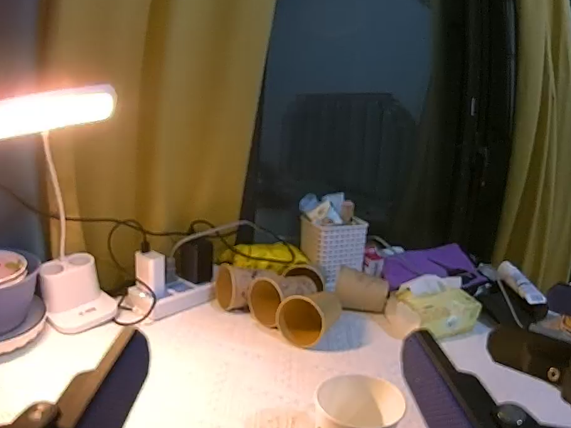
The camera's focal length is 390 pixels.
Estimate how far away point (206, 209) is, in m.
0.621
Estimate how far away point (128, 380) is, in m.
0.100
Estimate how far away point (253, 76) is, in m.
0.563
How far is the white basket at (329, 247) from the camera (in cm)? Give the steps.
True size ≈ 10.9 cm
Edge pixels: (304, 253), (363, 253)
Size in the image = 363 − 304 = 59 px
Depth = focal length × true size / size in the image = 390 × 10.9 / 59 = 72.1 cm
